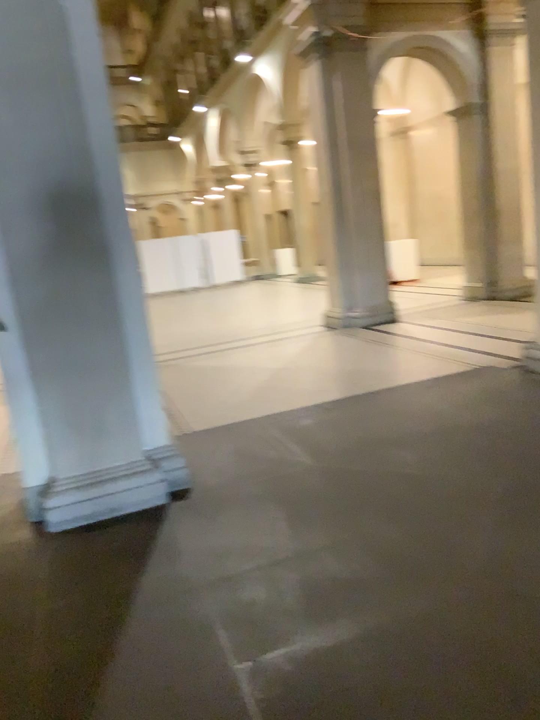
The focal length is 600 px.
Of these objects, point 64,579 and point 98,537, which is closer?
point 64,579

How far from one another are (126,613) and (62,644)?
11.2 inches

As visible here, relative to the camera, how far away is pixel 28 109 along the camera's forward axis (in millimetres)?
3244

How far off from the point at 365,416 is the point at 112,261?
7.87ft

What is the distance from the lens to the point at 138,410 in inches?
149

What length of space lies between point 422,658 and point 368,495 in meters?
1.36

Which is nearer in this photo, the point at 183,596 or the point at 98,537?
the point at 183,596

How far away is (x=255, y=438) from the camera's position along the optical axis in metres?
4.68

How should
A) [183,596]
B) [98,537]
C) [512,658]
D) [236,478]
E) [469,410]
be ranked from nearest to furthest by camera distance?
[512,658], [183,596], [98,537], [236,478], [469,410]

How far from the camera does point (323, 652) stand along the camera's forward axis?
2.23 m

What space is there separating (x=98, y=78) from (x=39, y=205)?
0.84 meters

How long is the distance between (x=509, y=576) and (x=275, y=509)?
1.34 meters

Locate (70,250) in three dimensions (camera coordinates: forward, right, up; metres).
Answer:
(3.44, -1.14, 0.59)

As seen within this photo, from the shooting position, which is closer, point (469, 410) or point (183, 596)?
point (183, 596)

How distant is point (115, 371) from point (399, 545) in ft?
6.27

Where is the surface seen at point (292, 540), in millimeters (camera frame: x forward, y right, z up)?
(3082, 122, -968)

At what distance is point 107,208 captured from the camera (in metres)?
3.58

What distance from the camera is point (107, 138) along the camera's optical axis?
356cm

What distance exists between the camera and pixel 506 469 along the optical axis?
354 cm

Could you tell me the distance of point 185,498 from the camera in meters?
3.77

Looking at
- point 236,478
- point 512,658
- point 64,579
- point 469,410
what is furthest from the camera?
point 469,410

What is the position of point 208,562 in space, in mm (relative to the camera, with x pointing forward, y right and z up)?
(2961, -300, -1041)

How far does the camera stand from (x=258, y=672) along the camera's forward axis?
2170mm
